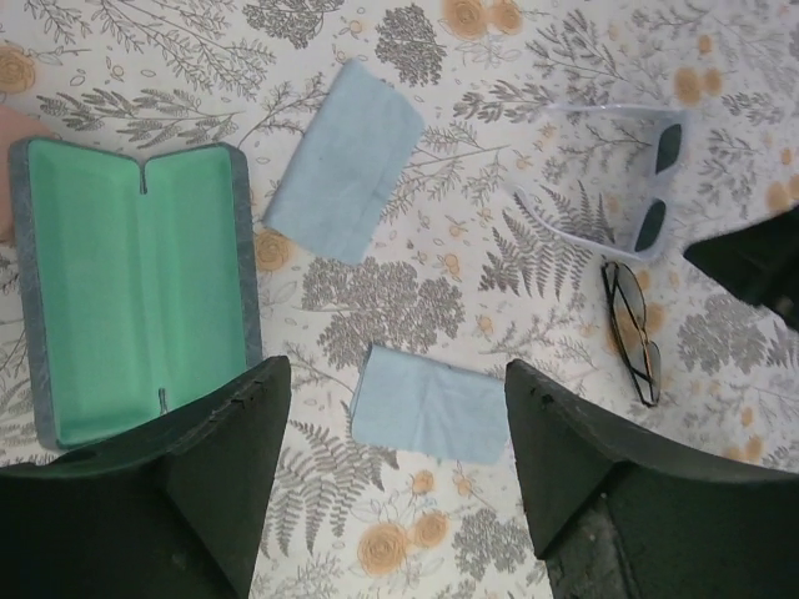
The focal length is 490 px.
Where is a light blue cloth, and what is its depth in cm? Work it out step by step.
Position in the image: (351, 156)
Edges: (307, 249), (386, 85)
Size in pixels = sqrt((386 - 307)**2 + (249 - 85)**2) = 182 px
Actual size ~ 13.9 cm
Depth = focal length * actual size / size in pixels = 490 * 13.9 / 182 = 37.4 cm
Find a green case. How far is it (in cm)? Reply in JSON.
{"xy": [137, 258], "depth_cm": 29.3}
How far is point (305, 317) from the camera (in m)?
0.345
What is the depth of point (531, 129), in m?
0.419
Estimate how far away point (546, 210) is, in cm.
42.6
